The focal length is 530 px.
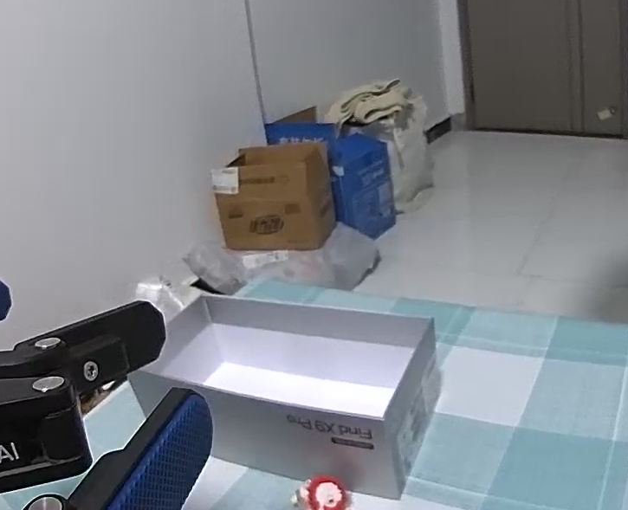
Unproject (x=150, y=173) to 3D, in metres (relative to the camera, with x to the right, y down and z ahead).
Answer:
(-0.402, -0.190, 1.244)

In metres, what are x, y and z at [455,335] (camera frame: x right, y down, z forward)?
(0.109, 0.064, 0.406)

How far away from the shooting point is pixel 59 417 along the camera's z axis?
98mm

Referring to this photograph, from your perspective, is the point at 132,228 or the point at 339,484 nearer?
the point at 339,484

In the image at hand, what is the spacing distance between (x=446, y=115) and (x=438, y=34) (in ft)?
1.420

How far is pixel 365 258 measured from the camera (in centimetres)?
138.8

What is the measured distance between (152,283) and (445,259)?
76.7 centimetres

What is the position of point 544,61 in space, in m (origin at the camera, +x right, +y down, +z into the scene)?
(1.079, -0.946, 2.278)

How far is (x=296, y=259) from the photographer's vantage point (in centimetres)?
127.9

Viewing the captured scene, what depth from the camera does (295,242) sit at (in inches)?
51.81

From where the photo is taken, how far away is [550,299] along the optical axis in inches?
45.16

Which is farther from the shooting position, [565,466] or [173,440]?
[565,466]

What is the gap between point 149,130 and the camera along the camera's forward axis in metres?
1.221

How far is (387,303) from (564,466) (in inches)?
9.22

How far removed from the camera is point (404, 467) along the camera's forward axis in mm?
280

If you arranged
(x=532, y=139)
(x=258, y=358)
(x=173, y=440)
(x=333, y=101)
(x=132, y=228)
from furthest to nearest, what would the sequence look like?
(x=532, y=139), (x=333, y=101), (x=132, y=228), (x=258, y=358), (x=173, y=440)

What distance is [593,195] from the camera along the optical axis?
1.636 m

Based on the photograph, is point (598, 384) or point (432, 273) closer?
point (598, 384)

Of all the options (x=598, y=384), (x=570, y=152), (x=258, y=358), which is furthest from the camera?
(x=570, y=152)

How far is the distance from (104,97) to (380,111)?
32.45 inches

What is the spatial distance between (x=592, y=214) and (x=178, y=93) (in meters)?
1.267

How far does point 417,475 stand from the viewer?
0.286 m

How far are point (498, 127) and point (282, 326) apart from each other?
2.500 meters
